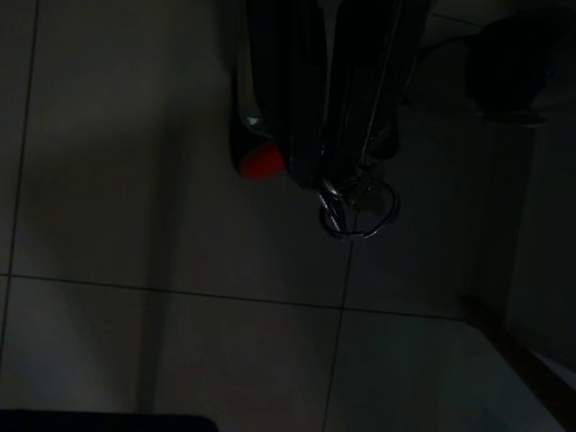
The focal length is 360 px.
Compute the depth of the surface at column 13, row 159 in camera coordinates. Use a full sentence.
The camera is separated from the surface at column 13, row 159 by 608 mm.
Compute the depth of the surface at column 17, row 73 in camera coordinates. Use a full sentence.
The camera is separated from the surface at column 17, row 73 by 598 mm.
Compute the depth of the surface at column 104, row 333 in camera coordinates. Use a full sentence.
The camera is separated from the surface at column 104, row 333 by 648 mm.
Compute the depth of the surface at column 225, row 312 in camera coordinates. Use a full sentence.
The camera is separated from the surface at column 225, row 312 by 674 mm.
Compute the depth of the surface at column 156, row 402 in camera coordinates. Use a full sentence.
The camera is separated from the surface at column 156, row 402 by 672 mm.
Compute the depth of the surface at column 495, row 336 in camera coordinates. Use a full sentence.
The camera is separated from the surface at column 495, row 336 by 613 mm.
